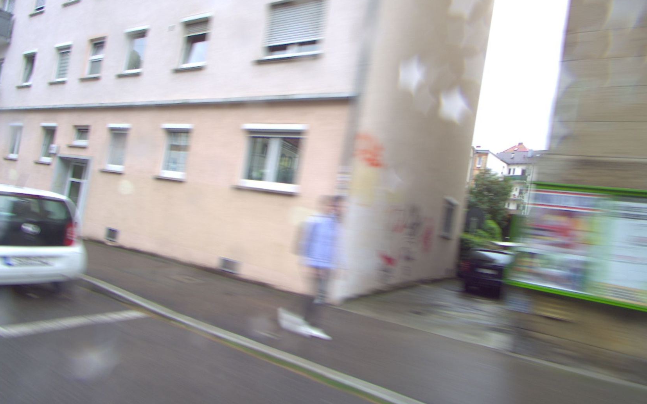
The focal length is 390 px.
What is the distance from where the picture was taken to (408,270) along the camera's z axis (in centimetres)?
1042

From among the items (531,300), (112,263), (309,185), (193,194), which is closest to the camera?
(531,300)

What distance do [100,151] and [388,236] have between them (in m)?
8.90

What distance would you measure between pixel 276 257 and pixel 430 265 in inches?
249

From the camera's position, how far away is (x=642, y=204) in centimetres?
476

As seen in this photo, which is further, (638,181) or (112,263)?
(112,263)

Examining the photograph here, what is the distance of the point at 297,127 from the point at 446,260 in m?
8.69

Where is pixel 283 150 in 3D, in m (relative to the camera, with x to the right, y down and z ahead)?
(-0.88, -1.08, 8.58)

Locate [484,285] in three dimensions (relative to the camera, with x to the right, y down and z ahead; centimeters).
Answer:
(474, 236, 1127)

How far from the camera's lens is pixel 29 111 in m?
14.5

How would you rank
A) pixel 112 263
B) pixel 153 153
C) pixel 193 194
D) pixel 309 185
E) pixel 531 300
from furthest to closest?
pixel 153 153, pixel 193 194, pixel 112 263, pixel 309 185, pixel 531 300

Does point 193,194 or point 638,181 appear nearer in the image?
point 638,181

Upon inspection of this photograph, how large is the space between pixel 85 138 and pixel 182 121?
15.9ft

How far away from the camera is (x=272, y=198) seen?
26.3 ft

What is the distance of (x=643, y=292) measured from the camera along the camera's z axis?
15.1 feet

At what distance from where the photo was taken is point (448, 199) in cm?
1324

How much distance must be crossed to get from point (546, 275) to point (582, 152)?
1689 millimetres

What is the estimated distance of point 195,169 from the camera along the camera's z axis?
9.38 metres

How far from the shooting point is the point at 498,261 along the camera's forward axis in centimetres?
1147

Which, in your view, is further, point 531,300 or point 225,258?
point 225,258

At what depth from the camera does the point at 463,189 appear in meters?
15.1

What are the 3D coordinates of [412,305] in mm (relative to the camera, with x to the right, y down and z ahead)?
(1929, 2162, 8250)

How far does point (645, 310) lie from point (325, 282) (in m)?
3.86
